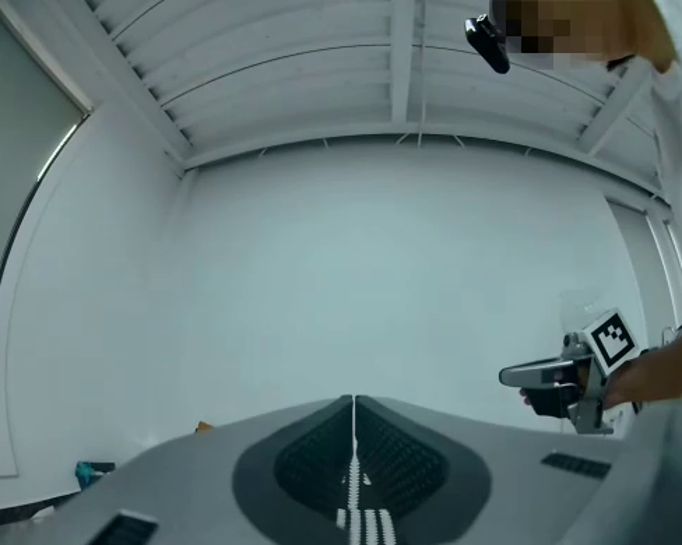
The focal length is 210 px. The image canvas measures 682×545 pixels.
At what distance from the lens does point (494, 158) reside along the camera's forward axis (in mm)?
1417

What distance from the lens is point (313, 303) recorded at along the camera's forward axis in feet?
3.79

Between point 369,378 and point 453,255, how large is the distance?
84.0 cm

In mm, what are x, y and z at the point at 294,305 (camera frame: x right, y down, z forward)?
(-266, 184, 1171)

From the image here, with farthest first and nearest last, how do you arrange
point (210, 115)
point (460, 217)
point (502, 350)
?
point (210, 115)
point (460, 217)
point (502, 350)

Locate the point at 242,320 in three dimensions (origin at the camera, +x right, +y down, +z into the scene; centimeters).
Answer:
(-58.8, 27.9, 117.6)

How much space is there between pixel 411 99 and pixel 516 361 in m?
1.90

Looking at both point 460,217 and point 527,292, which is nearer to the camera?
point 527,292

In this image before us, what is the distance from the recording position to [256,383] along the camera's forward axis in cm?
102.1

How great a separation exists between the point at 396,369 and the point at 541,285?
104.4 cm

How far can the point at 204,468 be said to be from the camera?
39mm

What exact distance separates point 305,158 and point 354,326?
55.14 inches

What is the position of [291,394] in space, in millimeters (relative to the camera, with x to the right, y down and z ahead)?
(-263, 631, 978)

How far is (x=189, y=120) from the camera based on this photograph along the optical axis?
152.6cm

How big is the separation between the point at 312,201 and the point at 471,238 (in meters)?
1.07

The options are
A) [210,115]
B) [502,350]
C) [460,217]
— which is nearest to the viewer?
[502,350]

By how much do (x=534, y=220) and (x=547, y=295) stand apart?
22.32 inches

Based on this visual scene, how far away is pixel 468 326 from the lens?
3.227 feet

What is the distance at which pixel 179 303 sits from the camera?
128.3 cm

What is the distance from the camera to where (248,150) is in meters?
1.66

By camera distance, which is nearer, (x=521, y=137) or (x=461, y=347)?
(x=461, y=347)

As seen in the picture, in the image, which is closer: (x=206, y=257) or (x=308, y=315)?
(x=308, y=315)

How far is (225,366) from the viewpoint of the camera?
1.08m
